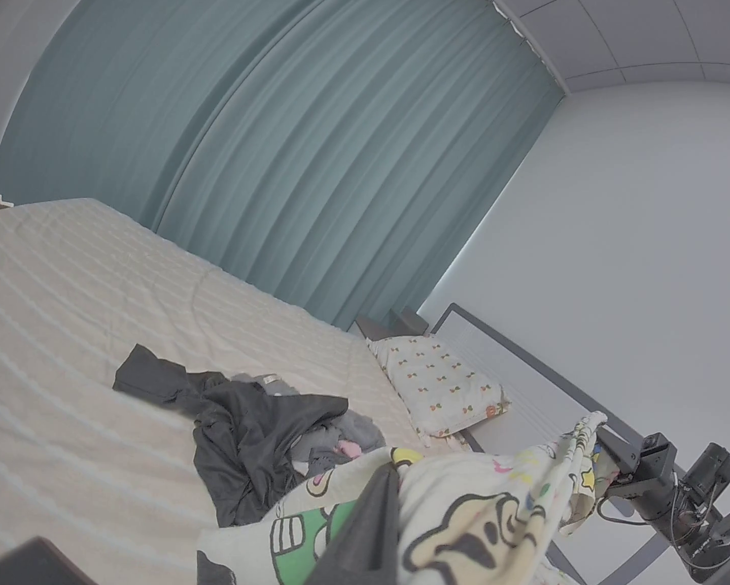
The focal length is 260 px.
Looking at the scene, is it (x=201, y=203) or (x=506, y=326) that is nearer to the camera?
(x=506, y=326)

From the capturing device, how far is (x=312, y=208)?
1.471 m

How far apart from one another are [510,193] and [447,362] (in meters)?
1.290

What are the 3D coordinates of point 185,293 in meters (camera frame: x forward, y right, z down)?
(0.801, -0.597, -0.011)

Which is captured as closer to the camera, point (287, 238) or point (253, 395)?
point (253, 395)

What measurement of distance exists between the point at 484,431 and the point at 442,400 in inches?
9.84

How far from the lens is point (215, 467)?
32.9 cm

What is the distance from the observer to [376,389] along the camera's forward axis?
37.04 inches

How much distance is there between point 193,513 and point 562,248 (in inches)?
60.45

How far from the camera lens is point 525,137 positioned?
162.0cm

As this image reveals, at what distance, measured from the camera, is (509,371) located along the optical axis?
3.168 feet

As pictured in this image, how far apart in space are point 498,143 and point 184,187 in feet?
6.453

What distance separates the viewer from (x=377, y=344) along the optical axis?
4.418 feet

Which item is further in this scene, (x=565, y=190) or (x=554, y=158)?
(x=554, y=158)

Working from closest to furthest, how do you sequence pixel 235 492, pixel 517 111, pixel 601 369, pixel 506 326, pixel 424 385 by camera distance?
pixel 235 492 < pixel 601 369 < pixel 424 385 < pixel 506 326 < pixel 517 111

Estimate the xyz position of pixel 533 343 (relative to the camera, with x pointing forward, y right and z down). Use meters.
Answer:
(0.952, 0.709, 0.201)

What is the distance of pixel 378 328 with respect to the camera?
178.7cm

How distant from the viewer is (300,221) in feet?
4.844

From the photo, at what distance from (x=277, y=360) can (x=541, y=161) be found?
1976mm

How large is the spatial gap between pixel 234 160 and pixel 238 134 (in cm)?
13.6

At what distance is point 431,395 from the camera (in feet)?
3.082

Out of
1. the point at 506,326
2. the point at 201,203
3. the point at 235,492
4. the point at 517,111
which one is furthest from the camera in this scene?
the point at 517,111

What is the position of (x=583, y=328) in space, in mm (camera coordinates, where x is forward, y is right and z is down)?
(786, 827, 113)
